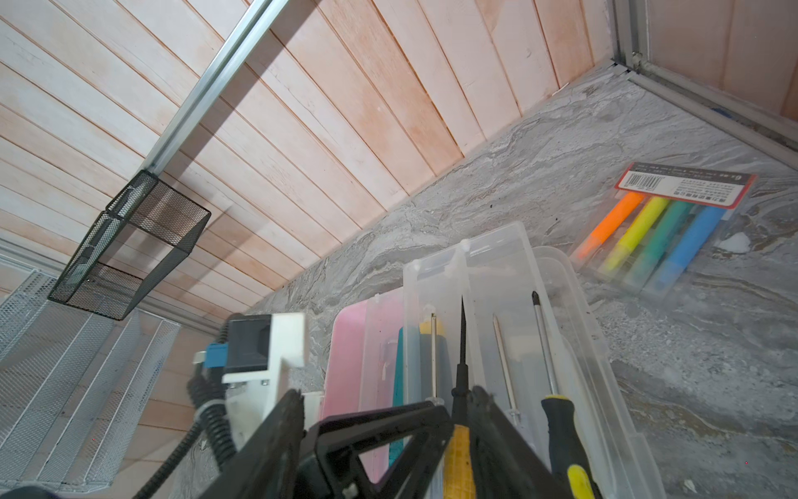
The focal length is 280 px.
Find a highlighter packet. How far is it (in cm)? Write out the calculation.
Location: (663, 221)
Edges: (654, 299), (666, 165)
Apparent size = √((666 - 654)² + (299 - 165)²) = 135 px
Physical size ≈ 13.8 cm
Depth = focal length × physical size / apparent size = 280 × 13.8 / 135 = 28.6 cm
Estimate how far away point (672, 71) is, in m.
0.404
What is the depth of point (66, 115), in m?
0.489
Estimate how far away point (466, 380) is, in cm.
21.9
